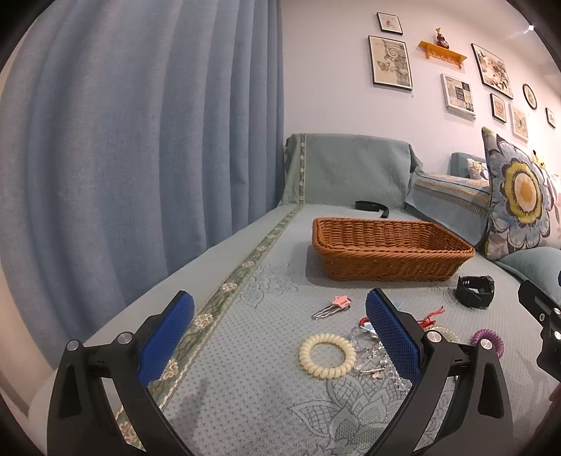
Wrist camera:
Input: Tell me how far into the scene the point at 277,171 sits, measured from the camera. (Unit: centimetres)
Output: Around 133.2 cm
Input: farther from camera: the point at 183,218 than the point at 409,141? Return a boolean.
Output: False
Input: Nearer to camera: the point at 139,247, or the point at 213,312?
Output: The point at 213,312
